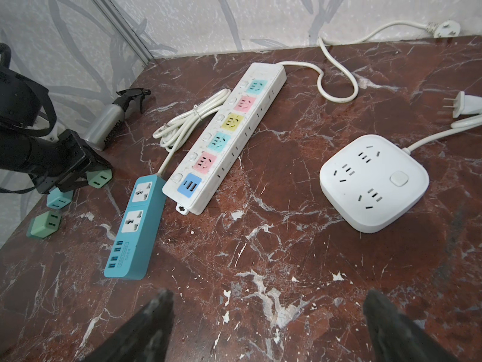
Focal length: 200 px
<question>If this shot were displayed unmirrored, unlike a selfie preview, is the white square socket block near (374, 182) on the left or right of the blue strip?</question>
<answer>Right</answer>
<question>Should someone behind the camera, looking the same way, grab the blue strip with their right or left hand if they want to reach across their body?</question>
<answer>Right</answer>
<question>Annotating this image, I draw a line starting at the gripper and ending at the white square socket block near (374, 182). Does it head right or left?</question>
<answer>Right</answer>
